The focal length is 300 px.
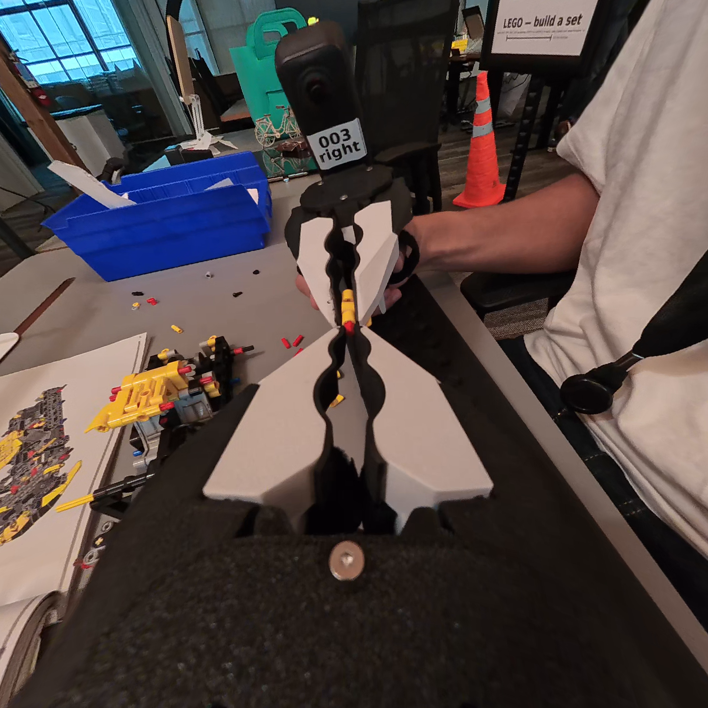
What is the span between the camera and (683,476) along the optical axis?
0.174 m

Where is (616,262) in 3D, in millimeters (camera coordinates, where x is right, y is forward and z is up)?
(204, 231, 71)

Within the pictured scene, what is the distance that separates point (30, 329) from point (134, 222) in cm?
20.8

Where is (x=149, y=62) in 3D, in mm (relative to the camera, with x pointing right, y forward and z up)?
(-3254, 4727, 4645)

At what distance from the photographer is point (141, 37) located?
15.008 ft

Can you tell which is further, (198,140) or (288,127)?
(198,140)

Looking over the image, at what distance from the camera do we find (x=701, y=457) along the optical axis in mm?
170

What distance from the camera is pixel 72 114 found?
12.347 feet

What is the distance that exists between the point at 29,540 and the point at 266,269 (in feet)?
1.192

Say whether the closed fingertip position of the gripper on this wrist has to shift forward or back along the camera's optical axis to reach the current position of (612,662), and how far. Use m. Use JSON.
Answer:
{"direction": "back", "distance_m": 0.112}

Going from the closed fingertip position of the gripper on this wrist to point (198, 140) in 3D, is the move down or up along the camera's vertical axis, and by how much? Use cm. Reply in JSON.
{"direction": "up", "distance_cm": 90.7}

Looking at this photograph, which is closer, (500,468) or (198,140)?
(500,468)

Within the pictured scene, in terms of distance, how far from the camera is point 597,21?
1.403 feet

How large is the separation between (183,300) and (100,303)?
0.139 m

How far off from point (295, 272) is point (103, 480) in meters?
0.313

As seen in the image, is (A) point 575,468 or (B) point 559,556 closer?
(B) point 559,556

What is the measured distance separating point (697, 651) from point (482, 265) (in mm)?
308

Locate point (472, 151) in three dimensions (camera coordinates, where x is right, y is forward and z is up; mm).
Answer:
(757, 1903, 1296)

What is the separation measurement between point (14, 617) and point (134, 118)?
22.595ft

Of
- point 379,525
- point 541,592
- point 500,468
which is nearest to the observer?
point 541,592

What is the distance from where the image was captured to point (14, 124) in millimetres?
4122

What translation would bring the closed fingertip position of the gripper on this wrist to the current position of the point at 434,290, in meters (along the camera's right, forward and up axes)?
(0.096, 0.200, 0.061)

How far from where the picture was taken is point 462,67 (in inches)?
143.46

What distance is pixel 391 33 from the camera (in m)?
1.016

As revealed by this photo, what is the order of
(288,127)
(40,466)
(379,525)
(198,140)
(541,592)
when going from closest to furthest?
(541,592) → (379,525) → (40,466) → (288,127) → (198,140)

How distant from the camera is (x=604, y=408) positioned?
21.7cm

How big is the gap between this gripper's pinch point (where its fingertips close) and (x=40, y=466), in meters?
0.304
